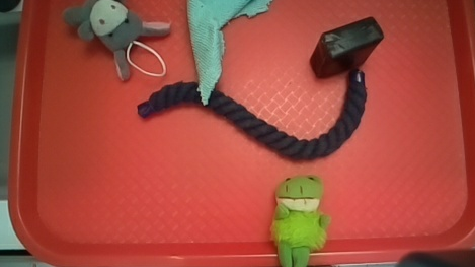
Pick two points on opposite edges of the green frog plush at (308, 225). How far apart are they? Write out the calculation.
Physical size ≈ 4.3 cm
Endpoints: (272, 225), (328, 225)
Size in pixels = 328 − 272 = 56 px
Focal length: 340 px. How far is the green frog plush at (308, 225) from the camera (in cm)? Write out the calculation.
Depth = focal length × physical size / size in pixels = 340 × 4.3 / 56 = 26.1 cm
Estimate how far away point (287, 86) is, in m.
0.298
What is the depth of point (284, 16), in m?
0.303
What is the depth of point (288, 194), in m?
0.263
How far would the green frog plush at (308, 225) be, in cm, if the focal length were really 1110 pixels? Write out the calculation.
Depth = focal length × physical size / size in pixels = 1110 × 4.3 / 56 = 85.2 cm
